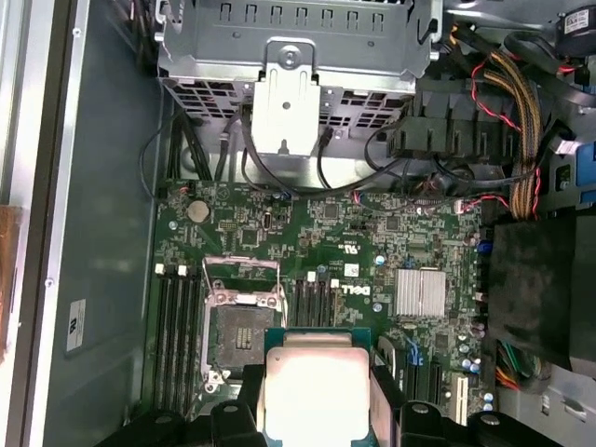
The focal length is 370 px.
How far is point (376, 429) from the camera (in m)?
0.136
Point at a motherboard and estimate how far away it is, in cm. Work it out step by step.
Position in the image: (379, 263)
Opposite edges: (149, 296), (477, 309)
Span in the image = √((477 - 149)² + (309 - 296)²) = 328 px
Real span ≈ 30.4 cm
Depth = focal length × real span / span in the image = 370 × 30.4 / 328 = 34.3 cm
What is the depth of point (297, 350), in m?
0.150
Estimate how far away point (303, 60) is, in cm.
27.2
